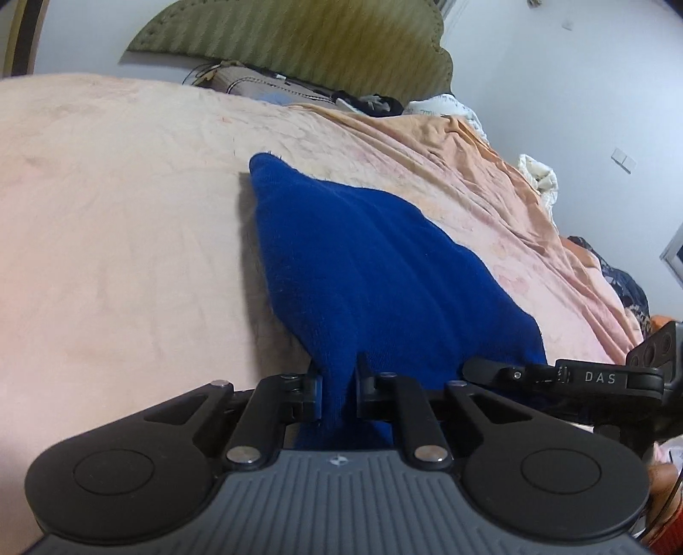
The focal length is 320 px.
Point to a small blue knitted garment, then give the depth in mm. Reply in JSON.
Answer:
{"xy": [363, 265], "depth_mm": 210}

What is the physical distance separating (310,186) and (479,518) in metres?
0.245

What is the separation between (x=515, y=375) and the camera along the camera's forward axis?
0.616ft

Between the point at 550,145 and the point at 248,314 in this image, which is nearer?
the point at 248,314

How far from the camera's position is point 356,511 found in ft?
0.149

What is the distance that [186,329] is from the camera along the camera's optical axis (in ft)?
0.526

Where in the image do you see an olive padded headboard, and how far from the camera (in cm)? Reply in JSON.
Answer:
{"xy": [298, 38], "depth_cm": 113.5}

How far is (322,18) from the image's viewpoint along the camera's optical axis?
1.092 m

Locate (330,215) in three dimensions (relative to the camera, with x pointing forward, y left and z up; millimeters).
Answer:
(228, 5, 50)

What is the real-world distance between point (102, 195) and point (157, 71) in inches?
49.00

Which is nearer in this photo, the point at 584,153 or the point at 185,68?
the point at 185,68

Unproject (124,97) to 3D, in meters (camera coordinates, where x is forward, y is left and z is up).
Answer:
(0.348, 0.328, 0.289)

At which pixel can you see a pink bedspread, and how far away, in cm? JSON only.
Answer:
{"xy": [106, 213], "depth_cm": 18.9}

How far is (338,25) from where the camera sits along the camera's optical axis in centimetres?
115.5

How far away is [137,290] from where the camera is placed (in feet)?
0.529

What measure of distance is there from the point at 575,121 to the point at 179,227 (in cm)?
240.9

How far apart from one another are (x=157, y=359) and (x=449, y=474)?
14.2cm

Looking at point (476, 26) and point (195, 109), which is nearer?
point (195, 109)

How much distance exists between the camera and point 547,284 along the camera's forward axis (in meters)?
0.466

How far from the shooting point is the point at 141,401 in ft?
0.396
